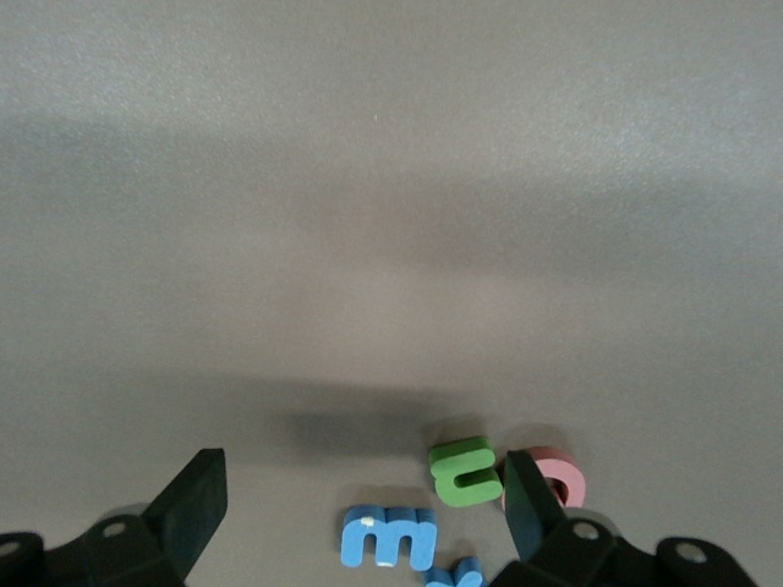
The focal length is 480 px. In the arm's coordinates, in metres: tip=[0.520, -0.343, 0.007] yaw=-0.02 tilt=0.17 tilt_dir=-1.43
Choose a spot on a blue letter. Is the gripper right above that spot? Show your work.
Blue letter: at (389, 525)
Where the gripper would land: (366, 452)
Error right in the image ~ 0.008 m
Error up in the image ~ -0.028 m
Image right, in the arm's axes = (cos(yaw), sin(yaw)) = (cos(-0.02), sin(-0.02)) = (1.000, -0.020)
Image up, in the arm's axes = (-sin(yaw), cos(yaw)) = (0.020, 1.000)
Move = error right * image right + error up * image up = 0.008 * (1.000, -0.020) + (-0.028) * (0.020, 1.000) = (0.007, -0.028) m
New position = tip + move = (0.520, -0.343) + (0.007, -0.028) = (0.527, -0.371) m
Length of the move = sqrt(0.007**2 + (-0.028)**2) = 0.029 m
Lined up (within 0.02 m)? 0.029 >= 0.02, so no
